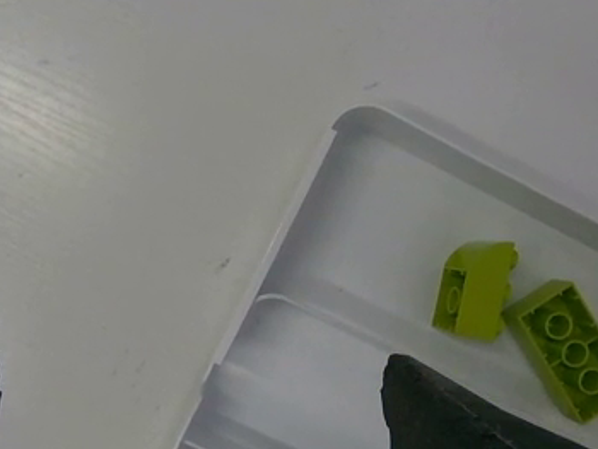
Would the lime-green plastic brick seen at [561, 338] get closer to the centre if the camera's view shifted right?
yes
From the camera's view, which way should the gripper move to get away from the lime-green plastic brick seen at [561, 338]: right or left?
left
